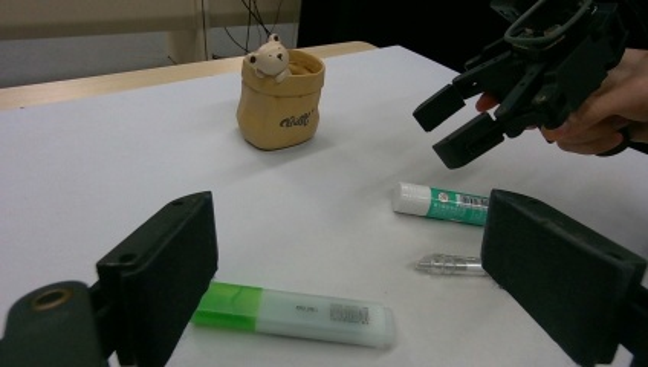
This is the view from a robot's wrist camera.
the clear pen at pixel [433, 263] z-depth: 24.9 cm
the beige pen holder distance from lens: 30.5 cm
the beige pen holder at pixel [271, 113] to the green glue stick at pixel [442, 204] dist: 17.0 cm
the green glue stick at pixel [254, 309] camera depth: 18.9 cm
